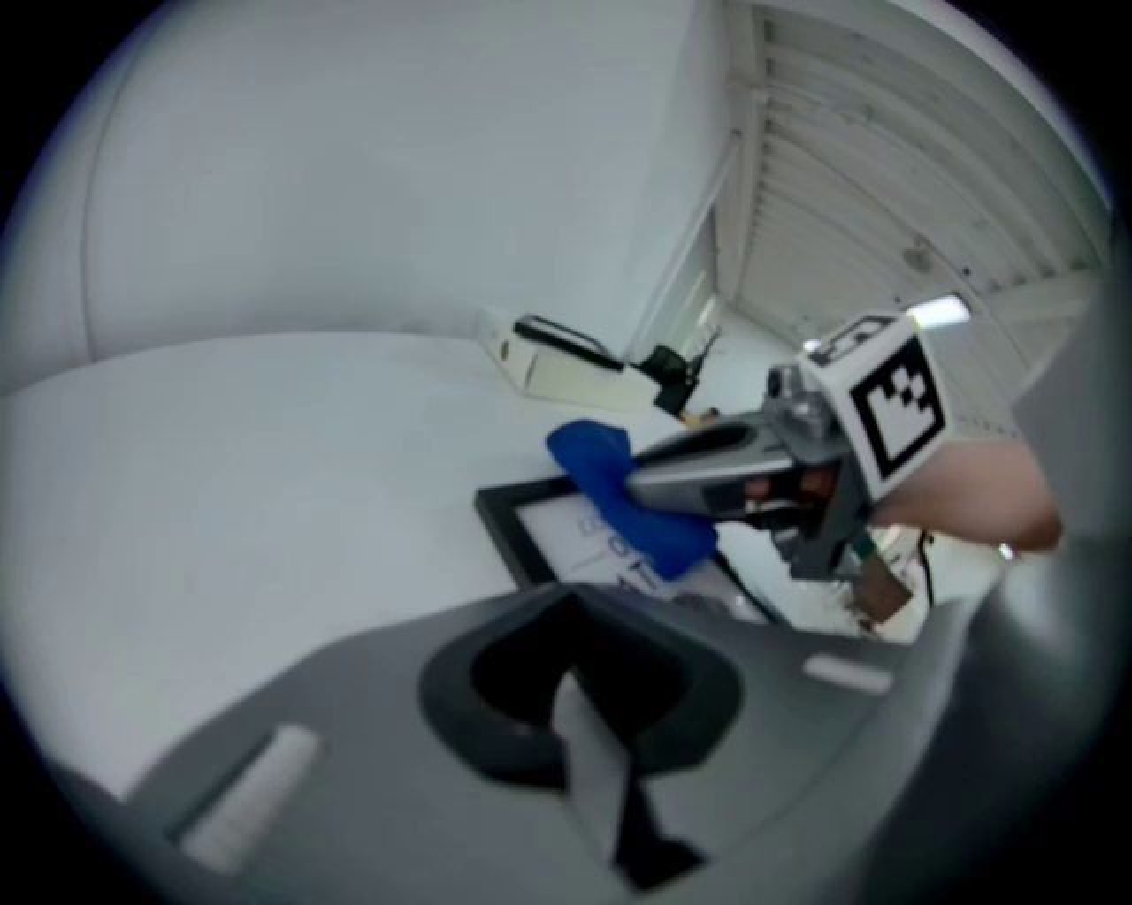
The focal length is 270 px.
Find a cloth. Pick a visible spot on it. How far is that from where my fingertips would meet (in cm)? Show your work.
Where the fingertips would meet: pixel (585, 574), depth: about 11.0 cm
Cloth: pixel (611, 481), depth: about 17.9 cm
Ahead = object depth - fingertip depth = 17.9 - 11.0 = 6.9 cm
Right of the fingertips: about 2.2 cm
Down from the fingertips: about -3.3 cm
Distance = sqrt(ahead^2 + right^2 + down^2) = sqrt(6.9^2 + 2.2^2 + (-3.3)^2) = 8.0 cm
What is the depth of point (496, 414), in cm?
25.5
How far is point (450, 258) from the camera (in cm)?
43.4
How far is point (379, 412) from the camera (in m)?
0.188
